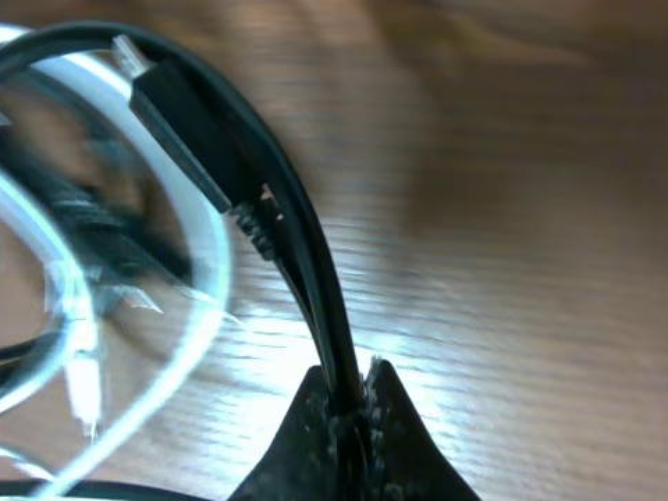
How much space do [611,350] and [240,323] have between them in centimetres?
11.4

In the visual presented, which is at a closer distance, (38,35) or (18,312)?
(38,35)

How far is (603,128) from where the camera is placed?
12.2 cm

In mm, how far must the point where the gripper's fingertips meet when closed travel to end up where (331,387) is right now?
17

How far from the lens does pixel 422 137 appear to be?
130mm

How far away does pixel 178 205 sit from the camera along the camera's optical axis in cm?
14.6

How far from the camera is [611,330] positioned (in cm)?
13.0

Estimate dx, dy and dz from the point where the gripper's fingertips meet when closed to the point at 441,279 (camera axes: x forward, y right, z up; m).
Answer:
(0.041, 0.032, 0.026)

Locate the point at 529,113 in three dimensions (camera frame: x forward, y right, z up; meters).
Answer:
(0.124, 0.054, 0.038)

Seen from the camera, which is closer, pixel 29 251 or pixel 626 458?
pixel 626 458

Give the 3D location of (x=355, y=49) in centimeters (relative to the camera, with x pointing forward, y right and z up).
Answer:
(13.0, 0.6, 5.8)

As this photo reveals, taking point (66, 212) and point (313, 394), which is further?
point (66, 212)

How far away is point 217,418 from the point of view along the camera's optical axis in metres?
0.158

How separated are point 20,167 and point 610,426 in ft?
0.684

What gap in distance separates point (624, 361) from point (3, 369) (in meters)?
0.214

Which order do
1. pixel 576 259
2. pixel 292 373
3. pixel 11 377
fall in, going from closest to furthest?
pixel 576 259 < pixel 292 373 < pixel 11 377

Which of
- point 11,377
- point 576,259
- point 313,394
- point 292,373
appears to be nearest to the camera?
point 313,394

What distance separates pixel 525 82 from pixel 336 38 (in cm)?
5.5

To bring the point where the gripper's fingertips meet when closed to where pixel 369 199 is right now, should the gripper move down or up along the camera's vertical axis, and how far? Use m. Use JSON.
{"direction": "up", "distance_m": 0.050}

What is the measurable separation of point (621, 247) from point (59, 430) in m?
0.204

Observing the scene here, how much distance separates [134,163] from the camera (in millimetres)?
146

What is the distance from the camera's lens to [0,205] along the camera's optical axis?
0.520 feet

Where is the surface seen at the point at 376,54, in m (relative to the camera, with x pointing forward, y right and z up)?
(0.129, 0.012, 0.056)

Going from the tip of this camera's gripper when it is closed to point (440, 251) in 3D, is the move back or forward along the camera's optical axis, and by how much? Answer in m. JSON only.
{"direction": "forward", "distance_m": 0.040}

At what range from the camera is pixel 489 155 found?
12.8cm

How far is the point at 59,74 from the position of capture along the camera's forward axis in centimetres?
14.5

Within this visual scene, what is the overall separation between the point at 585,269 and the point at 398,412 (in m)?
0.087
